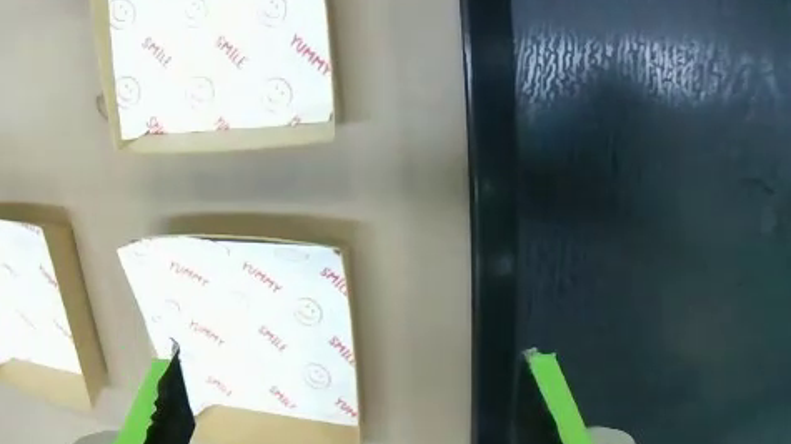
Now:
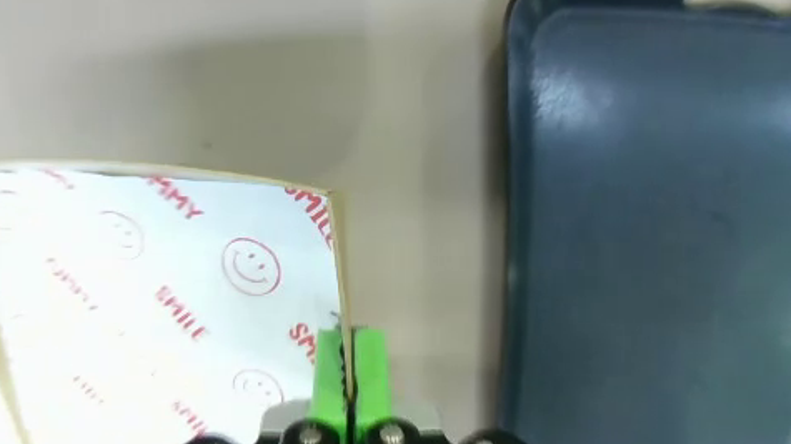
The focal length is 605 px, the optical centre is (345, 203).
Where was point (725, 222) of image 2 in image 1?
[770, 73]
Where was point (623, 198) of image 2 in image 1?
[626, 29]
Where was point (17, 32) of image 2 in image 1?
out of view
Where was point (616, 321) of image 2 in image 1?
[632, 194]
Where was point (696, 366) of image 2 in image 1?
[748, 277]
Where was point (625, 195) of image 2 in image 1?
[627, 24]
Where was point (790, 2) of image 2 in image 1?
out of view
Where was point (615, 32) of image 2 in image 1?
out of view
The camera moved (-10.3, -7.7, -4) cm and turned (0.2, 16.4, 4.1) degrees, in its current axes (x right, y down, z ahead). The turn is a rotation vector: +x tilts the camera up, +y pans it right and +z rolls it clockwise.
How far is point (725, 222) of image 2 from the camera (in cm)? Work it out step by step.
Match in image 1: (770, 73)
Lens distortion: too large to triangulate
Depth by eye ~ 29.7 cm
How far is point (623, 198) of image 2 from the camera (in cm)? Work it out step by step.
Match in image 1: (626, 29)
Lens distortion: too large to triangulate
Depth by eye ~ 29.6 cm
